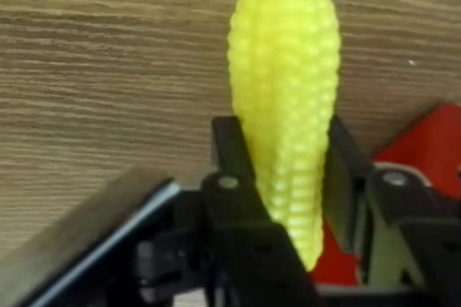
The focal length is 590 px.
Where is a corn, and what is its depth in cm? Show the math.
Pixel: (283, 37)
Edge pixels: (235, 113), (331, 118)
Size in pixels = √((331 - 235)² + (118 - 113)²) = 96 px
True size ≈ 2.5 cm
Distance = focal length · true size / size in pixels = 590 · 2.5 / 96 = 15.4 cm
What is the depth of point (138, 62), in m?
0.277
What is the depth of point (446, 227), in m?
0.103
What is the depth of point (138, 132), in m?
0.286
